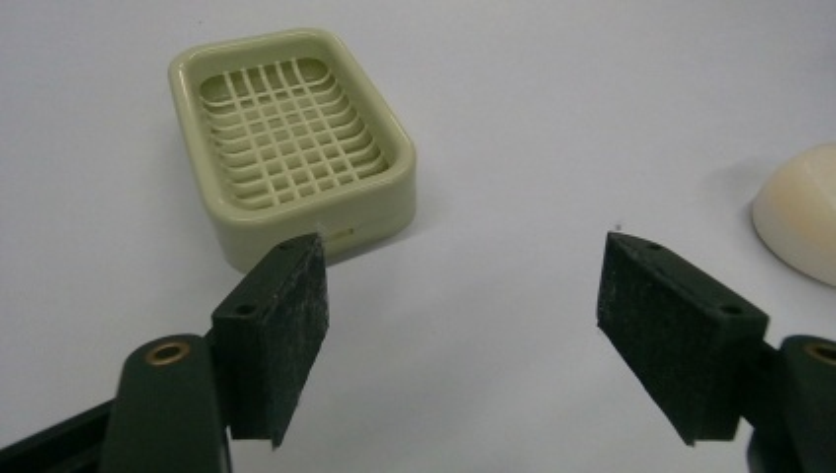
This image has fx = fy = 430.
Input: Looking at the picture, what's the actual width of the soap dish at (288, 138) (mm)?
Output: around 84 mm
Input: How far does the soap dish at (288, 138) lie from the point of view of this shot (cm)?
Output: around 20.4 cm
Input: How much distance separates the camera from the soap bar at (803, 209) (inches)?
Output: around 7.1 in
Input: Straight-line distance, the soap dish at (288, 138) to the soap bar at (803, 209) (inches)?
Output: around 9.0 in
